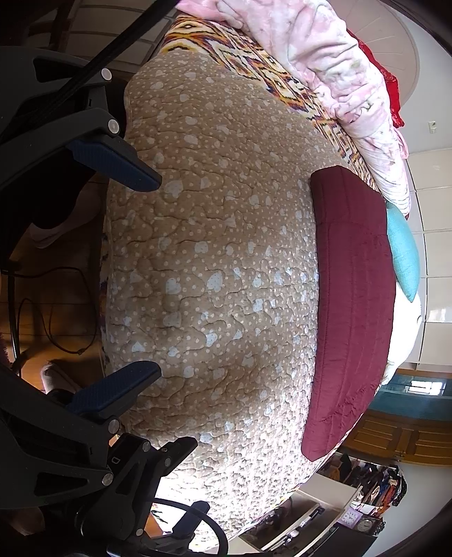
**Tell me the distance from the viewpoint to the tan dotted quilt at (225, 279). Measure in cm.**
20.2

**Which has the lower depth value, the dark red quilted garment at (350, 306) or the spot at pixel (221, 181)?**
spot at pixel (221, 181)

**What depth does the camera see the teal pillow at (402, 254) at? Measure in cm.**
66.7

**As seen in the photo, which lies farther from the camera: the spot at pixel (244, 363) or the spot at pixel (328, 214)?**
spot at pixel (328, 214)

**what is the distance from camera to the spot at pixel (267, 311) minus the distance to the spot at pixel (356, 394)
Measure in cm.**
-7.6

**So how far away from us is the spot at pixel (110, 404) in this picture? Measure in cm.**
6.4

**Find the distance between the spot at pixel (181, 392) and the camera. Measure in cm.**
17.6

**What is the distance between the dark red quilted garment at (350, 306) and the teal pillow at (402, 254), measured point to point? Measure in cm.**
74.3

